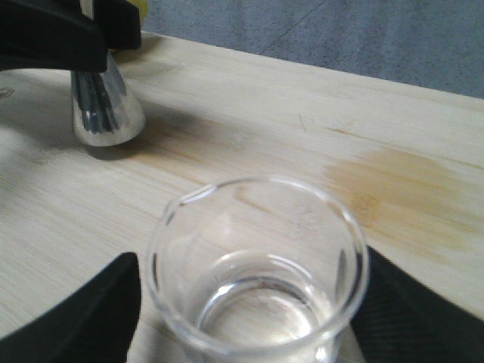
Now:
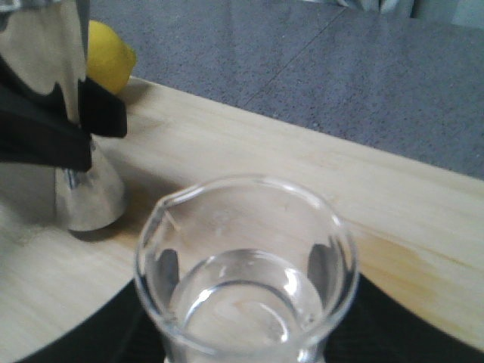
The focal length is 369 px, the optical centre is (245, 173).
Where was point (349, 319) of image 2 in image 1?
on the gripper
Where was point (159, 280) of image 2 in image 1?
on the gripper
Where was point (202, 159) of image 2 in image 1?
[216, 94]
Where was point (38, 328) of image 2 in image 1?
[59, 228]
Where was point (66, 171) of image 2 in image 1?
[84, 80]
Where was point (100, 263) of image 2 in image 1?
[118, 177]
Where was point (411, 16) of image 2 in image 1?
out of view
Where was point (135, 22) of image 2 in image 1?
out of view
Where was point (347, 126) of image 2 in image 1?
[361, 70]
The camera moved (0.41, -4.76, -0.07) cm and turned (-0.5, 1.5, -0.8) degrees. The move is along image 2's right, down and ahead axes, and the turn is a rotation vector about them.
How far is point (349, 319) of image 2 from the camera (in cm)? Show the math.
Match in image 1: it moves with the camera, so can't triangulate
Estimated depth ≈ 8.3 cm
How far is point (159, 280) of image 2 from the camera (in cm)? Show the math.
Match in image 1: it moves with the camera, so can't triangulate
Estimated depth ≈ 9.6 cm
